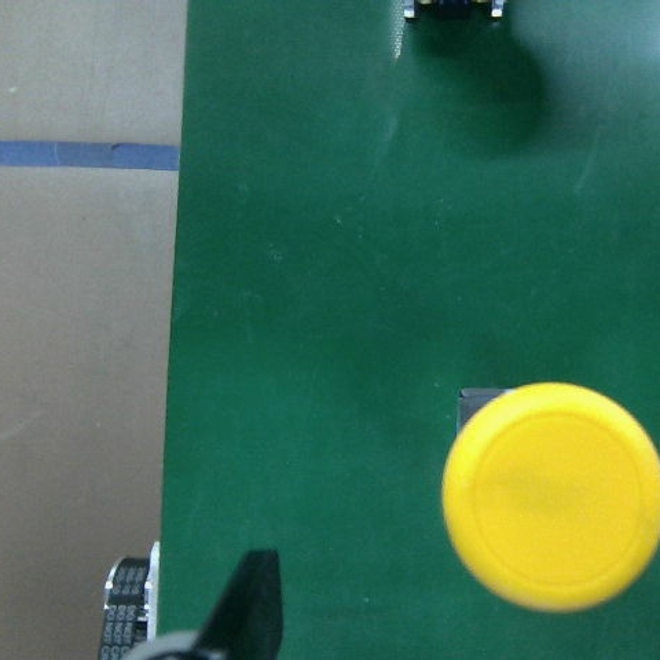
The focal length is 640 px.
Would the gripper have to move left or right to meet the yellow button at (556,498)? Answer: Right.
